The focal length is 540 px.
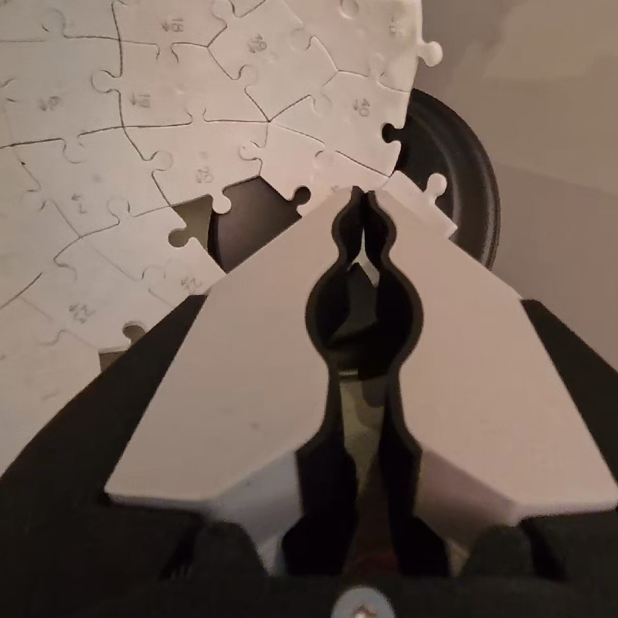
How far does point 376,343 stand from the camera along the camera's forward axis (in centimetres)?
14.3

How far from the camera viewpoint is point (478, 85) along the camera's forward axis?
0.146 m

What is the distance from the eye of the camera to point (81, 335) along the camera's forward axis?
0.445ft

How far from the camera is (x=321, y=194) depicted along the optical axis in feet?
0.502

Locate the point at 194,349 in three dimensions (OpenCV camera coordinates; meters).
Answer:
(-0.017, 0.005, 0.088)

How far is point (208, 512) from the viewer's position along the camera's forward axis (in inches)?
2.65

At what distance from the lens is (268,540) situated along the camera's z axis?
3.07 inches

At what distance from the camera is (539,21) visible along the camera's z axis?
0.140 metres

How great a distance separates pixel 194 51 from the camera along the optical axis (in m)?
0.136

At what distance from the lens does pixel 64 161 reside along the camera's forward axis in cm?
13.5
